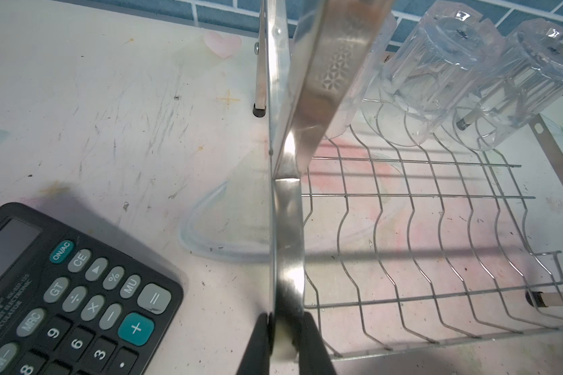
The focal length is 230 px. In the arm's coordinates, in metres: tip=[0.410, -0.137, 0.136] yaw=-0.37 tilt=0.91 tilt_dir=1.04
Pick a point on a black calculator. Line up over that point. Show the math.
Black calculator: pixel (69, 308)
Going straight down, the gripper lands at: (281, 323)
Gap right in the picture ≈ -0.137 m
Gap up in the picture ≈ 0.006 m
Picture right, in the arm's axes = (cos(yaw), sin(yaw)) = (cos(-0.37), sin(-0.37)) = (0.932, -0.362)
Picture up, in the arm's axes = (-sin(yaw), cos(yaw)) = (0.362, 0.932)
Move = gap right × picture right + gap up × picture up = -0.137 × (0.932, -0.362) + 0.006 × (0.362, 0.932) = (-0.126, 0.055) m
Goal = tip + move = (0.410, -0.137) + (-0.126, 0.055) = (0.284, -0.082) m
Length of the move = √((-0.126)² + 0.055²) = 0.137 m
Already lined up (within 0.02 m)? 0.137 ≥ 0.02, so no
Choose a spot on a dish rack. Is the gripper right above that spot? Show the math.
Dish rack: pixel (410, 264)
Going straight down, the gripper lands at: (281, 323)
Gap right in the picture ≈ 0.167 m
Gap up in the picture ≈ 0.041 m
Picture right, in the arm's axes = (cos(yaw), sin(yaw)) = (cos(-0.37), sin(-0.37)) = (0.932, -0.362)
Picture up, in the arm's axes = (-sin(yaw), cos(yaw)) = (0.362, 0.932)
Move = gap right × picture right + gap up × picture up = 0.167 × (0.932, -0.362) + 0.041 × (0.362, 0.932) = (0.170, -0.022) m
Goal = tip + move = (0.410, -0.137) + (0.170, -0.022) = (0.580, -0.159) m
Length of the move = √(0.170² + (-0.022)²) = 0.171 m
Lined up (within 0.02 m)? 0.171 ≥ 0.02, so no
